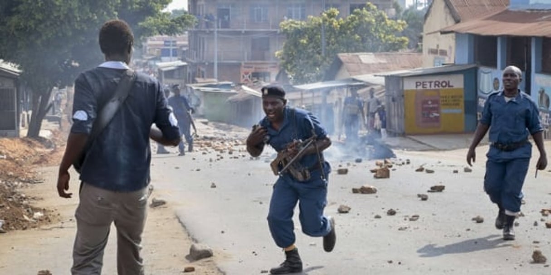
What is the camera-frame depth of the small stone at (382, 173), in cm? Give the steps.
Edges: (373, 174), (390, 174)
True span across the view ≈ 26.7 cm
Span in the image = 390 − 373 = 17 px
Focal length ≈ 1030 px
Depth = focal length × true span / span in the image = 1030 × 26.7 / 17 = 1617.7 cm
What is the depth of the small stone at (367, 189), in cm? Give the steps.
Edges: (359, 189), (377, 189)
True span across the view ≈ 24.5 cm
Span in the image = 377 − 359 = 18 px
Depth = focal length × true span / span in the image = 1030 × 24.5 / 18 = 1401.9 cm
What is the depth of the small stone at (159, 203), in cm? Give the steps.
Edges: (151, 201), (166, 203)
True span across the view ≈ 20.6 cm
Span in the image = √((166 − 151)² + (203 − 201)²) = 15 px
Depth = focal length × true span / span in the image = 1030 × 20.6 / 15 = 1414.5 cm
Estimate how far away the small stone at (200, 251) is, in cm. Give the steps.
Edges: (188, 254), (213, 254)
True span across the view ≈ 22.5 cm
Span in the image = 213 − 188 = 25 px
Depth = focal length × true span / span in the image = 1030 × 22.5 / 25 = 927.0 cm
